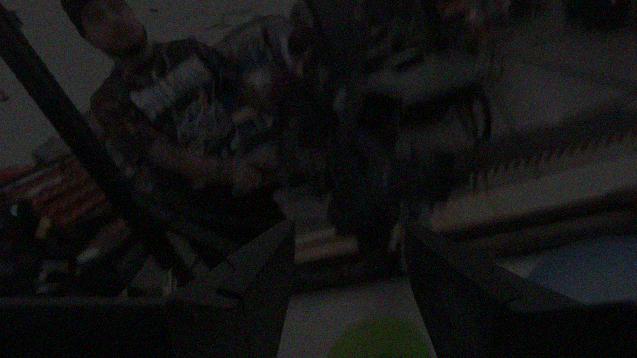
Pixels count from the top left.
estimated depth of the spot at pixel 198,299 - 6 cm
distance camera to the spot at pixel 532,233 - 44 cm
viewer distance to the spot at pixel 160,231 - 50 cm
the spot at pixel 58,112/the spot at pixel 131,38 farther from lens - the spot at pixel 131,38
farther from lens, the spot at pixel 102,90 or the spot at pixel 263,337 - the spot at pixel 102,90
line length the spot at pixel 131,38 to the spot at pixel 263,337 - 89 cm
